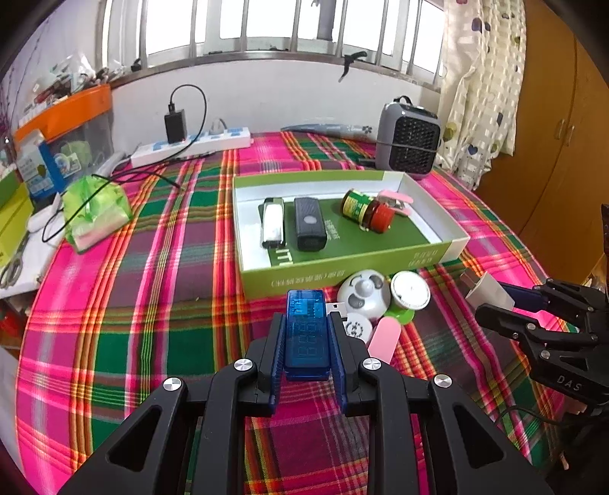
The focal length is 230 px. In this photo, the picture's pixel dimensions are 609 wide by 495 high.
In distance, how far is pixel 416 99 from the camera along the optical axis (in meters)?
0.628

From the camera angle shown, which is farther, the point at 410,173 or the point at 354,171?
the point at 410,173

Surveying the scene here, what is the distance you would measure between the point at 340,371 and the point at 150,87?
2.373 feet

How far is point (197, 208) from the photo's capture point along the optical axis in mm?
259

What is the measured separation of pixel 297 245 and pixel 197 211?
0.132 meters

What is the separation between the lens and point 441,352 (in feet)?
0.516

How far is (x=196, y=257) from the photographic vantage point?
0.208 metres

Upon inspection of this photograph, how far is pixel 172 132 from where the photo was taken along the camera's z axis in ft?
1.181

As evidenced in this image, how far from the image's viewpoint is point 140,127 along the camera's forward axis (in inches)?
18.06

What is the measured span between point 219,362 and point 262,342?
7.4 centimetres

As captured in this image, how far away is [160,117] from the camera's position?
1.536 feet

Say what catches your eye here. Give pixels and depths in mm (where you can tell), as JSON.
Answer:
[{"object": "power strip", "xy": [194, 147], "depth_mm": 379}, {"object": "red-capped jar", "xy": [367, 211], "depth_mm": 238}, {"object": "green plastic bag", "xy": [97, 213]}, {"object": "pink clip", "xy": [385, 339], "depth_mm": 143}, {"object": "blue translucent USB tester", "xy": [306, 331], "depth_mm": 111}, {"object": "wooden wardrobe", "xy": [560, 133]}]

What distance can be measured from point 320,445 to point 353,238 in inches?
7.64

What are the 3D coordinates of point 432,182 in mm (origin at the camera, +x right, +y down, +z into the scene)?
(248, -146, 386)

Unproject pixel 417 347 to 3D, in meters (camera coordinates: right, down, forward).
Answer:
(0.090, 0.070, 0.161)

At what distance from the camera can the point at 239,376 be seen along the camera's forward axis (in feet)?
0.232

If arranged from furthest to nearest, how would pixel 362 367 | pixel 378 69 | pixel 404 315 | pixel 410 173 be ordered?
1. pixel 378 69
2. pixel 410 173
3. pixel 404 315
4. pixel 362 367

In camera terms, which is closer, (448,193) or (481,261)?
(481,261)
